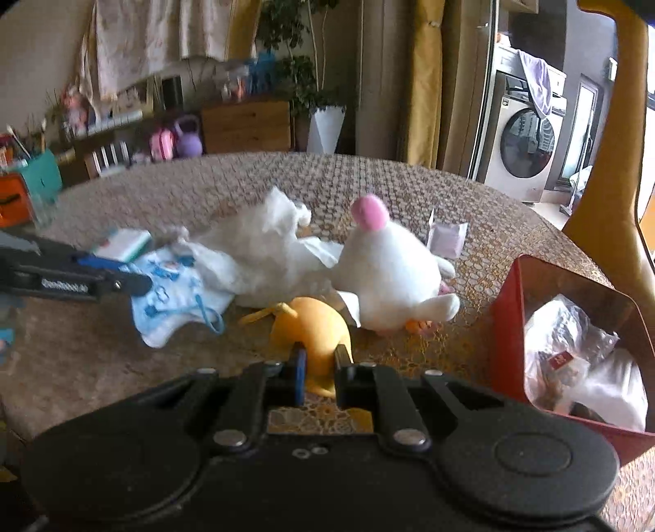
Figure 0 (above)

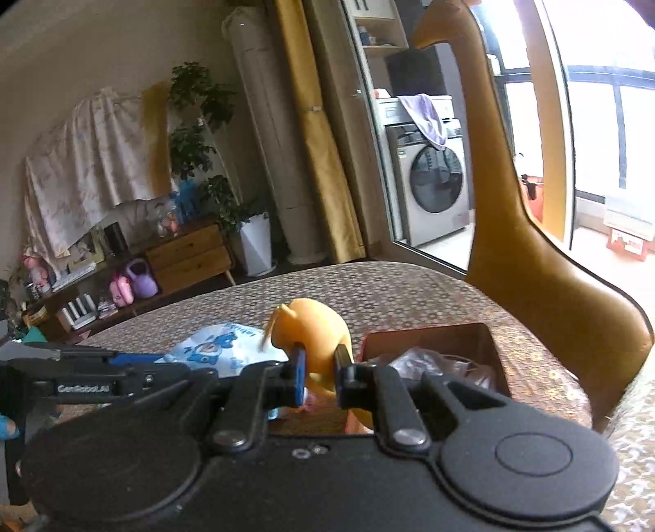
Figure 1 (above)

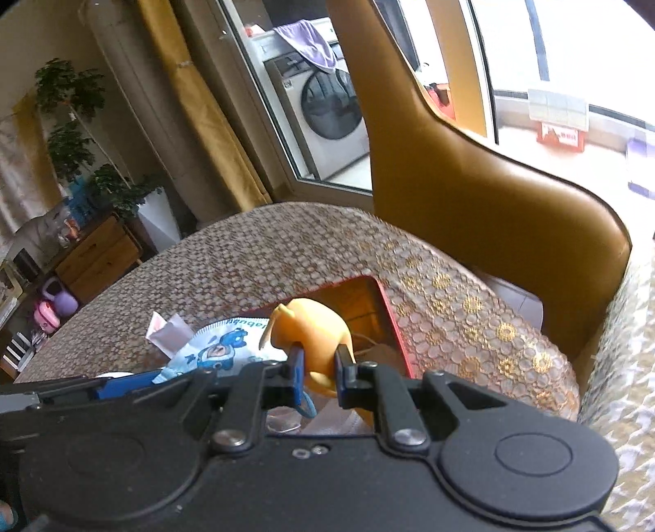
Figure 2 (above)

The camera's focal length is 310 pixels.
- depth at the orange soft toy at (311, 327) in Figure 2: 0.139 meters
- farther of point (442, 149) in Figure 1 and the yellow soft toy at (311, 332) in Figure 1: point (442, 149) in Figure 1
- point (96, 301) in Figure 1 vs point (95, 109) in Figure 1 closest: point (95, 109) in Figure 1
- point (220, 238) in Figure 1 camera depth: 1.744 meters
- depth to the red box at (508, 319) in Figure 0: 0.225 meters
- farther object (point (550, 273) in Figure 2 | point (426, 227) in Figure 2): point (426, 227) in Figure 2
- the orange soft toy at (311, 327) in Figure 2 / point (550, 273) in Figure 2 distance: 0.473 meters
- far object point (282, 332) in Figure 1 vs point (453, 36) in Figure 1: point (453, 36) in Figure 1
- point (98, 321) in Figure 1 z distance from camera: 1.571 meters
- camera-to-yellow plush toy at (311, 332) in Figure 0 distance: 0.139 meters
